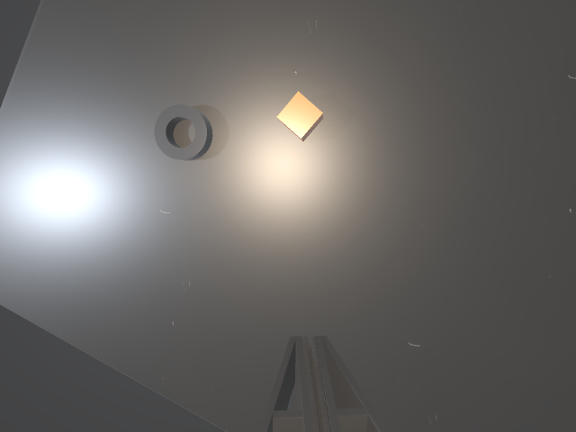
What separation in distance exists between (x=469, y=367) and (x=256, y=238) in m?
0.27

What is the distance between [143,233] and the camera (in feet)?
1.38

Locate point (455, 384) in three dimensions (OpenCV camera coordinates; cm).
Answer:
(18.2, 18.3, 40.1)

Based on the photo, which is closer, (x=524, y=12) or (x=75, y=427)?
(x=524, y=12)

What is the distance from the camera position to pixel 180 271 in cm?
42.1

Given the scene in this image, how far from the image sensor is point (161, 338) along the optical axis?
17.01 inches

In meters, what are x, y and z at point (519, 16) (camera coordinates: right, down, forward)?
(0.225, -0.193, 0.359)

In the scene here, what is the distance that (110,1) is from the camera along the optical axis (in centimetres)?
40.0

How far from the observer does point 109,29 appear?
0.40 meters

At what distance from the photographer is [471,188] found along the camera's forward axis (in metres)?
0.38

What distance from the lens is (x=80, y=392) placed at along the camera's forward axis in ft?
4.79

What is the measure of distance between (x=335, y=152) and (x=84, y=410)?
5.284 ft

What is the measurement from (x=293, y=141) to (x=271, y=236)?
10.5 centimetres

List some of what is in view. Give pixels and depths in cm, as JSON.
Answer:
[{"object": "block", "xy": [301, 116], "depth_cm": 35.9}]

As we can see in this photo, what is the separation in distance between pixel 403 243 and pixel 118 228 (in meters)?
0.32

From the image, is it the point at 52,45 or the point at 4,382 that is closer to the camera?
the point at 52,45

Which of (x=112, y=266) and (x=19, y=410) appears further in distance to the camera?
(x=19, y=410)

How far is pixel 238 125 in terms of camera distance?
0.40 metres
